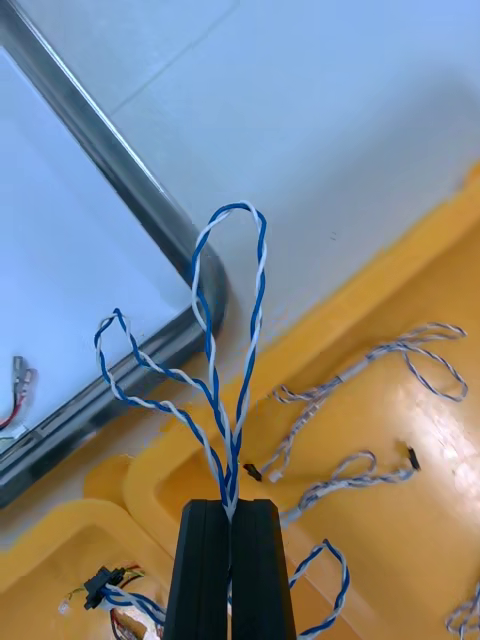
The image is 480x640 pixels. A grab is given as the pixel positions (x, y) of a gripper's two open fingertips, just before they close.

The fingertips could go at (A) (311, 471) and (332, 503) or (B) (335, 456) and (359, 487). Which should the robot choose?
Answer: A

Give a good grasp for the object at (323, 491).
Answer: [[301, 461], [335, 518]]

